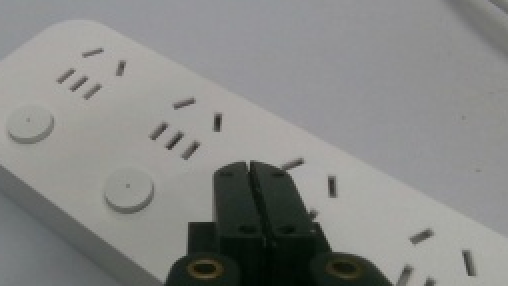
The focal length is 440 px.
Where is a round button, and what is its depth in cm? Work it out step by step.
Location: (31, 119)
Edge pixels: (7, 125), (53, 125)
Apparent span = 53 − 7 = 46 px
Physical span ≈ 1.5 cm
Depth = focal length × physical span ÷ apparent span = 440 × 1.5 ÷ 46 = 14.3 cm
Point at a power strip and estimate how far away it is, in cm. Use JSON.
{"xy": [99, 131], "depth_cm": 14.0}
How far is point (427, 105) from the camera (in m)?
0.193
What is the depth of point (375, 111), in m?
0.190
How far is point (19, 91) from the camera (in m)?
0.148
